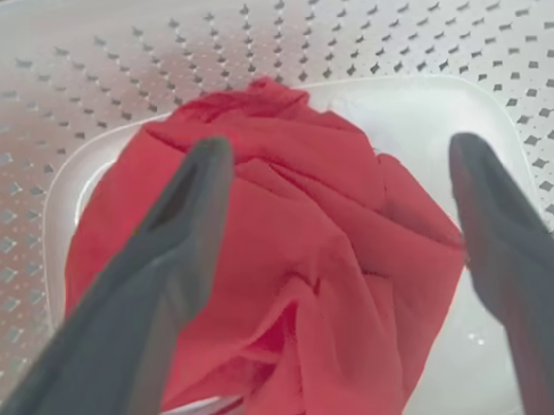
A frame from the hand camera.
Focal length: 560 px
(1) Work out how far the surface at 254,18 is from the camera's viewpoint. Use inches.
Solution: ~8.5 in
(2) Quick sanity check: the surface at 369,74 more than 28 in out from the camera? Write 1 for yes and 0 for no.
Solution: 0
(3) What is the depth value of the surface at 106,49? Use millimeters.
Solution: ~214 mm
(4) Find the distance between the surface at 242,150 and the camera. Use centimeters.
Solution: ~25.0 cm
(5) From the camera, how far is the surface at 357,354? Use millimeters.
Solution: ~222 mm
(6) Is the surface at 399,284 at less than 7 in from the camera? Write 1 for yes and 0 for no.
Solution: 0
